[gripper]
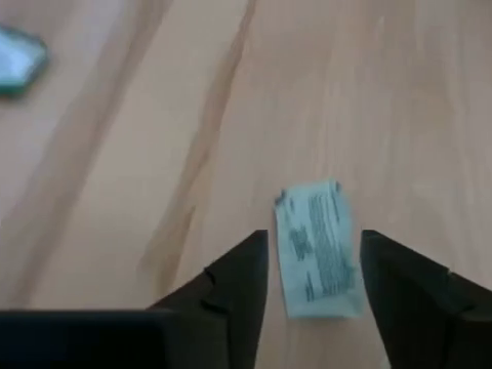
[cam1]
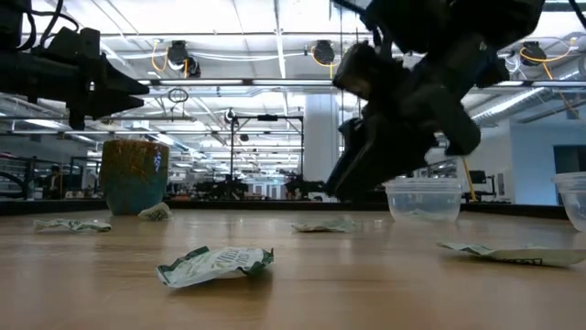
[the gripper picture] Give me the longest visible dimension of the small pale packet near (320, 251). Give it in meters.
0.056 meters.
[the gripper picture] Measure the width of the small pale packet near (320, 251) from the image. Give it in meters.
0.032 meters.
